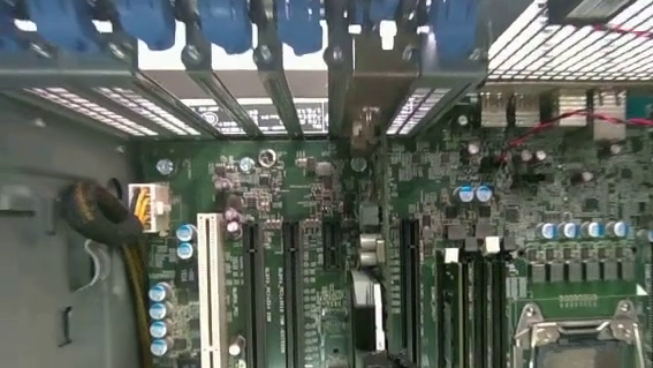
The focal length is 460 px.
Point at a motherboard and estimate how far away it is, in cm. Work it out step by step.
Pixel: (477, 255)
Edge pixels: (149, 262), (652, 276)
Size in pixels = √((652 − 149)² + (276 − 262)²) = 503 px
Actual size ≈ 27.5 cm
Depth = focal length × actual size / size in pixels = 460 × 27.5 / 503 = 25.1 cm
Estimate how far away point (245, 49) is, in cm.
12.6
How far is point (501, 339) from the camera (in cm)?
24.7
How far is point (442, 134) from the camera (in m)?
0.243
